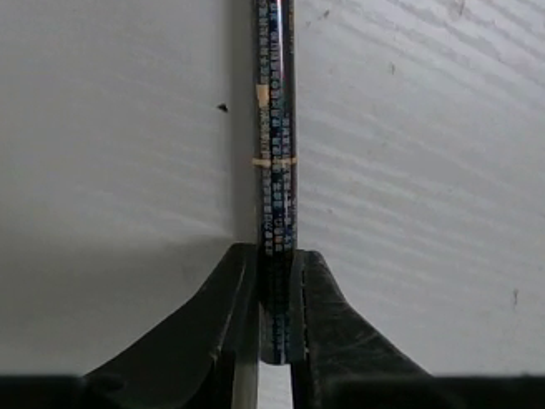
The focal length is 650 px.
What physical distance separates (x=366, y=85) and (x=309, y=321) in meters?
0.074

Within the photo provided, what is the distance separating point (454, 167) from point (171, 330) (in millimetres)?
95

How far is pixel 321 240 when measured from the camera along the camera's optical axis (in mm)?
161

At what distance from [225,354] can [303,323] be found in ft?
0.054

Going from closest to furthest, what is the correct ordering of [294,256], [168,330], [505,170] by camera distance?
[168,330]
[294,256]
[505,170]

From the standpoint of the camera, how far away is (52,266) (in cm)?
14.9

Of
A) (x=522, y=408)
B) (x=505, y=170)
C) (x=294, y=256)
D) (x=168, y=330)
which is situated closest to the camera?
(x=522, y=408)

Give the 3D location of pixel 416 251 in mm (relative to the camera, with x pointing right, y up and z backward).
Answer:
(37, -12, -167)

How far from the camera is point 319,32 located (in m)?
0.149

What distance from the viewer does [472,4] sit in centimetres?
15.5

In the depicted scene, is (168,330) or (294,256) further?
(294,256)

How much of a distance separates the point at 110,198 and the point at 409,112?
7.4 cm

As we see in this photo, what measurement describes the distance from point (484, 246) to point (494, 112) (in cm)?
3.6

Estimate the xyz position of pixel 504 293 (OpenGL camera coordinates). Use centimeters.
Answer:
(6.4, -2.4, -17.6)

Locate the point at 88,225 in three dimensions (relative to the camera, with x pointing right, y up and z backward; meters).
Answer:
(-0.041, -0.005, -0.148)

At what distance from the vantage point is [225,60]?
0.146 metres

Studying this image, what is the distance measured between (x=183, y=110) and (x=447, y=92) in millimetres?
65

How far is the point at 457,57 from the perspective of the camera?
15.7cm

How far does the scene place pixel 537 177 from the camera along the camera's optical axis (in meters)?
0.170

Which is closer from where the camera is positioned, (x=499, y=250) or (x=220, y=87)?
(x=220, y=87)

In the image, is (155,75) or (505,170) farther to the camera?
(505,170)

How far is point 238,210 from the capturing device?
155mm

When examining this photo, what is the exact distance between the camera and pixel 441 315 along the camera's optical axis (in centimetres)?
17.3
